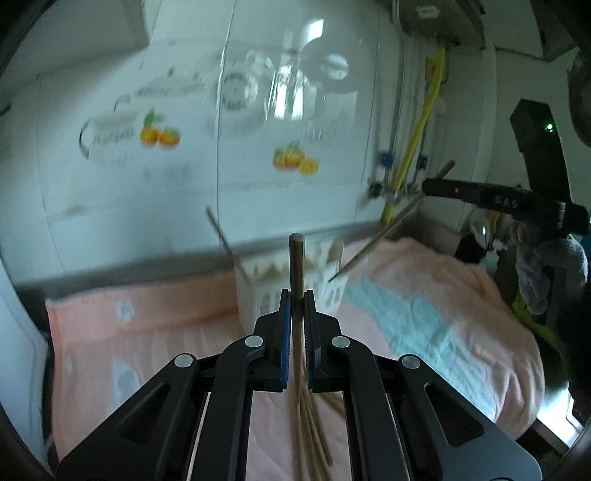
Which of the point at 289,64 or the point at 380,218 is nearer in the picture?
the point at 289,64

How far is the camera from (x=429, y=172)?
0.646 meters

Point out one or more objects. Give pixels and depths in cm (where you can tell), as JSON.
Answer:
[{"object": "wooden chopstick", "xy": [296, 266]}, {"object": "white utensil holder", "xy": [258, 292], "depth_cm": 29.1}, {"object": "pink towel", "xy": [147, 333], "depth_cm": 32.0}]

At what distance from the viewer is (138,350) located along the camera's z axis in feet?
0.933

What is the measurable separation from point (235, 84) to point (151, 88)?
0.439 feet

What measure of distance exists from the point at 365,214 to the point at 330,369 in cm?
54.7

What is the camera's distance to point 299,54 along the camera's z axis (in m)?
0.306

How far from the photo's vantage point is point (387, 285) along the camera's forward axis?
53.8cm

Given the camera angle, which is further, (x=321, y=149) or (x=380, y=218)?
(x=380, y=218)

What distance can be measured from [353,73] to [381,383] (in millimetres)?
510

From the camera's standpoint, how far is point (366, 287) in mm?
528

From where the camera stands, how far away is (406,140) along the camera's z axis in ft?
1.760

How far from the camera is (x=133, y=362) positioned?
26.0 cm

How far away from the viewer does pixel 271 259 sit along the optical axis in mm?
356

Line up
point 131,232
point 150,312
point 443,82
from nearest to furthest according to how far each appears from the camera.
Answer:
point 131,232 → point 150,312 → point 443,82

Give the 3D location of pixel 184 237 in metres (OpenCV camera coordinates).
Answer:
(-0.198, -0.003, 0.363)

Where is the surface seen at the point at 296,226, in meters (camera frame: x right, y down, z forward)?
(-0.003, -0.028, 0.479)

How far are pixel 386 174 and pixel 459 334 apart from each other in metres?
0.411
